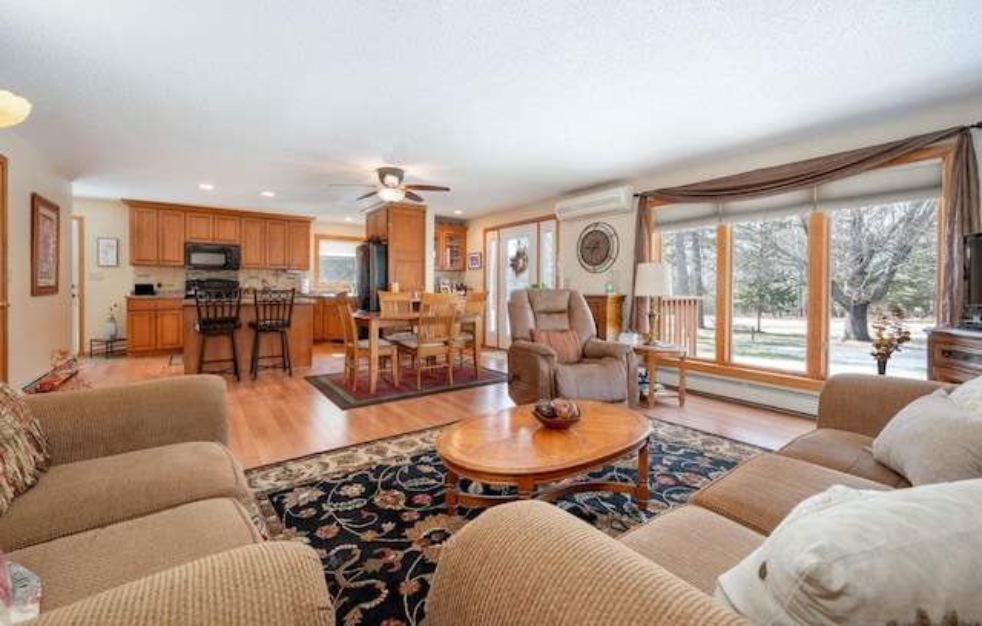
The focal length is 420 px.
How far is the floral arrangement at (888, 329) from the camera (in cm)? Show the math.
Opposite edges: (891, 308), (891, 357)
Real size ~ 34.4 cm
Apparent size = 357 - 308 = 49 px
Distance from the camera = focal length * real size / apparent size = 420 * 34.4 / 49 = 294.9 cm
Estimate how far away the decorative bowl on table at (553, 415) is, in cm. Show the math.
Opposite edges: (532, 413), (581, 413)
Real size ~ 22.6 cm
Apparent size = 581 - 532 = 49 px
Distance from the camera = focal length * real size / apparent size = 420 * 22.6 / 49 = 193.7 cm
